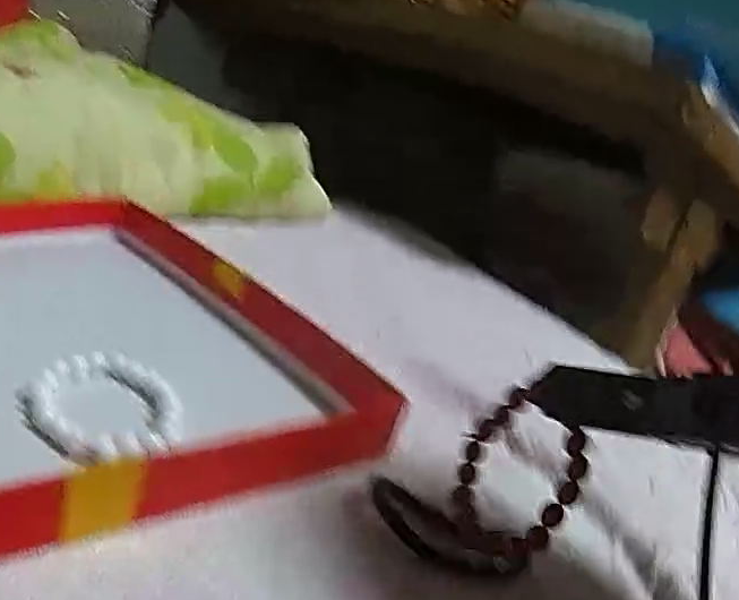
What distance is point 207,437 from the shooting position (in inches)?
10.40

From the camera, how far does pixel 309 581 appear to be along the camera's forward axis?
0.21 meters

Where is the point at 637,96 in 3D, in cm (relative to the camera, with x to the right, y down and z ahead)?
(23.5, -18.8, 56.0)

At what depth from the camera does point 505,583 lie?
24.4 cm

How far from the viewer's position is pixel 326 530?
0.784 ft

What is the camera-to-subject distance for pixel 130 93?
51.5 cm

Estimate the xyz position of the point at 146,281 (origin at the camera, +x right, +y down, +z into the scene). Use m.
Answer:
(-0.127, -0.014, 0.390)

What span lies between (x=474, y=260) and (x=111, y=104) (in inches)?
25.63

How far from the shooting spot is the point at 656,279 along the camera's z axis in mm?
731

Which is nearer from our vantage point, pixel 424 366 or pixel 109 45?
pixel 424 366

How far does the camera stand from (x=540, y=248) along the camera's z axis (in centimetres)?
96.2

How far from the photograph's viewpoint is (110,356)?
0.931ft

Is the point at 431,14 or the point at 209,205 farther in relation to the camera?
the point at 431,14

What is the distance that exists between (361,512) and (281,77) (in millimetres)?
1078

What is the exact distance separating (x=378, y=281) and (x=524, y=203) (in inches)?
19.81

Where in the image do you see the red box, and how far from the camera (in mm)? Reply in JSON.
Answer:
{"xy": [42, 517], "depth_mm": 179}

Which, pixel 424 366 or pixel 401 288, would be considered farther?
pixel 401 288

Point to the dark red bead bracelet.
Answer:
(523, 478)

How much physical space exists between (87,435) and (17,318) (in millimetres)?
103
